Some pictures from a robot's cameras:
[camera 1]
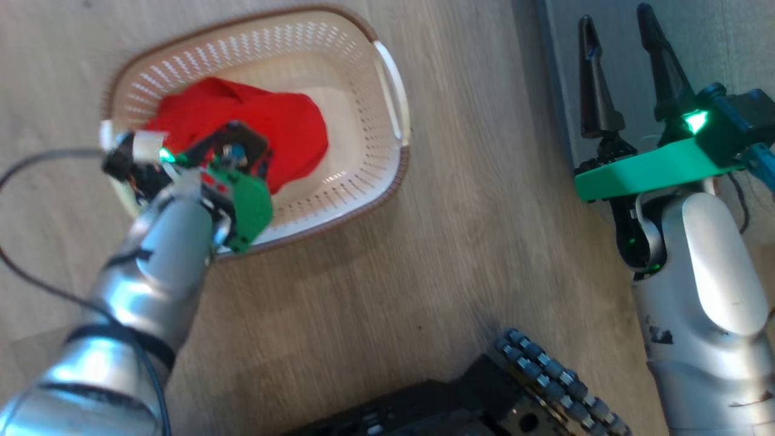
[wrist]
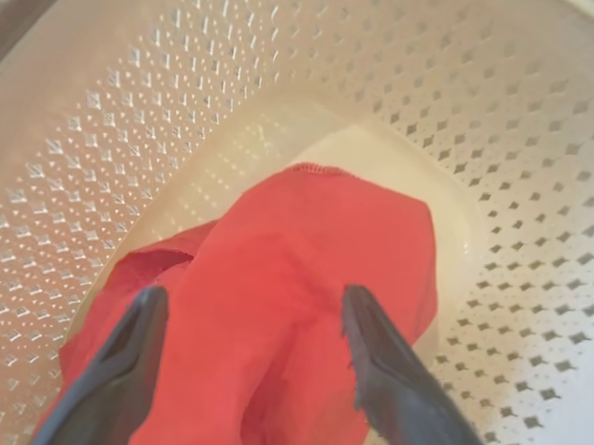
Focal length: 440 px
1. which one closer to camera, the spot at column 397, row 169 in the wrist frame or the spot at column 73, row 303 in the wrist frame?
The spot at column 73, row 303 in the wrist frame.
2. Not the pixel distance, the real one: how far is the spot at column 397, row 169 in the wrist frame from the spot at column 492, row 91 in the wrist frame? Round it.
About 8 centimetres.
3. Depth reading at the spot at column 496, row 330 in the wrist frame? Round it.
About 22 centimetres.
